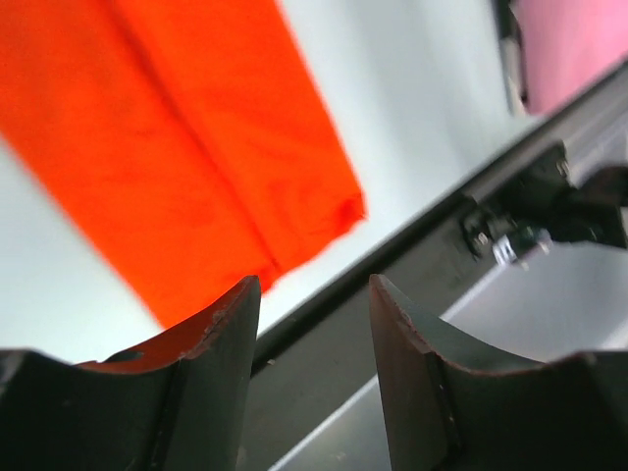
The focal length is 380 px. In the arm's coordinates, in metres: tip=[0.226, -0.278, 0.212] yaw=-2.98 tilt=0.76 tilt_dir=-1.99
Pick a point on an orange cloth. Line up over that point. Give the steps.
Orange cloth: at (171, 120)
Going straight down, the gripper lands at: (205, 203)
Error right in the image: about -0.021 m
Error up in the image: about 0.066 m
Image right, in the arm's axes = (cos(yaw), sin(yaw)) = (cos(-2.98), sin(-2.98)) = (-0.987, -0.161)
Image up, in the arm's axes = (-sin(yaw), cos(yaw)) = (0.161, -0.987)
Move = error right * image right + error up * image up = -0.021 * (-0.987, -0.161) + 0.066 * (0.161, -0.987) = (0.031, -0.062) m
New position = tip + move = (0.226, -0.278) + (0.031, -0.062) = (0.257, -0.340) m
Length of the move = sqrt(0.031^2 + (-0.062)^2) = 0.069 m
Lined up before the move (within 0.02 m)? 0.069 >= 0.02, so no
